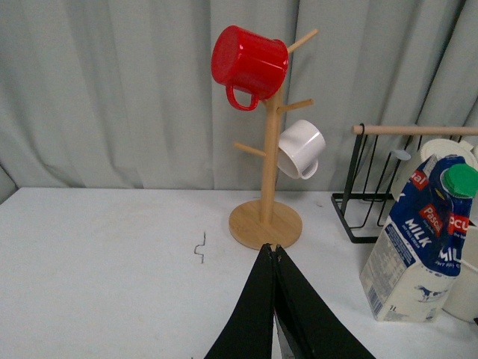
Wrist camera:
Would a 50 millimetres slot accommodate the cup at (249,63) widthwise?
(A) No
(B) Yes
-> A
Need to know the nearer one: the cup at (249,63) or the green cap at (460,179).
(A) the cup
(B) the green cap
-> B
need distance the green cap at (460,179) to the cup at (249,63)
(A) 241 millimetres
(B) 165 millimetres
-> A
